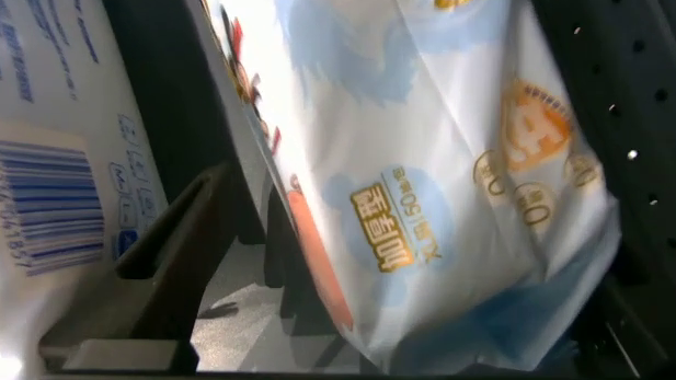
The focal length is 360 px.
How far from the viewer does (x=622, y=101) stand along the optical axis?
0.579ft

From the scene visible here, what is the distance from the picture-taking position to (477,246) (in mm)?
68

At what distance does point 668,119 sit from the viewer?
6.35 inches

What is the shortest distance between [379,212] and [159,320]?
5.2cm

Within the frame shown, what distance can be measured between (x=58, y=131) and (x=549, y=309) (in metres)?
0.120

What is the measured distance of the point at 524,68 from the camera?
2.95 inches

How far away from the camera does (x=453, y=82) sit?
0.231ft

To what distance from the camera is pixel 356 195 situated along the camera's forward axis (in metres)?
0.069

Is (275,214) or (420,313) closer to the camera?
(420,313)

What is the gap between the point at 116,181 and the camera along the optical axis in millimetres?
103

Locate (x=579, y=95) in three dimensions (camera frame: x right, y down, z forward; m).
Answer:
(0.133, -0.052, 0.195)

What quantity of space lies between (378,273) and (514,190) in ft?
0.105

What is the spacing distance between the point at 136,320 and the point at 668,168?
8.74 inches

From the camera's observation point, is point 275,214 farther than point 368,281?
Yes

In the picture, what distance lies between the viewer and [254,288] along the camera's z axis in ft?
0.550

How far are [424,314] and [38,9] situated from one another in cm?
12.1

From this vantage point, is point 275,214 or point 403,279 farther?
point 275,214

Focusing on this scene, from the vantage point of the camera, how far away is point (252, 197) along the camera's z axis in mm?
168

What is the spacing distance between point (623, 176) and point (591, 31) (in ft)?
0.257

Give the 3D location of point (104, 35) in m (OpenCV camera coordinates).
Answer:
(-0.081, -0.054, 0.125)

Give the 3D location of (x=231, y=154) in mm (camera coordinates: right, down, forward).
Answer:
(-49, -16, 168)
